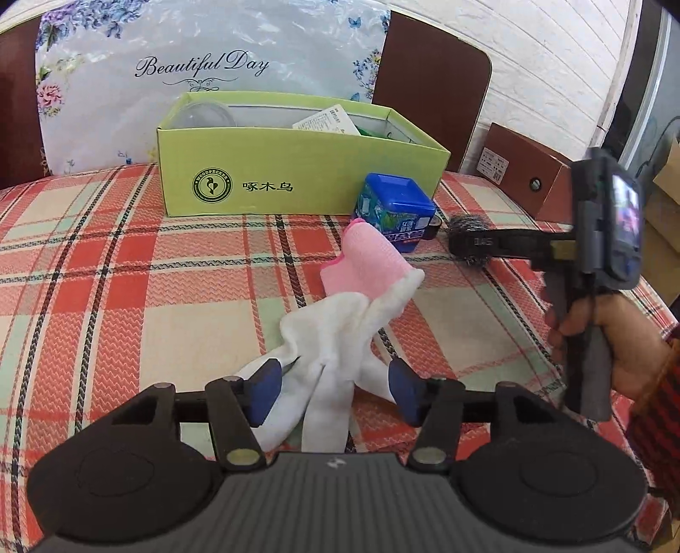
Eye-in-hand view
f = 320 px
**Question:** How far is the blue-lidded container at 395,209 from me, looking through this camera? Measure in m. Just the number.
**Answer:** 0.254

**Question:** The plaid tablecloth at 128,298 — depth? Measure in m. Just the number.
**Answer:** 0.192

**Question:** Tell me if the green box at 298,179 is nearer to the camera than 0.45 m. Return a boolean.
**Answer:** True

**Question:** depth from camera for the scourer at 468,221
Measure in m. Just the number.
**Answer:** 0.314

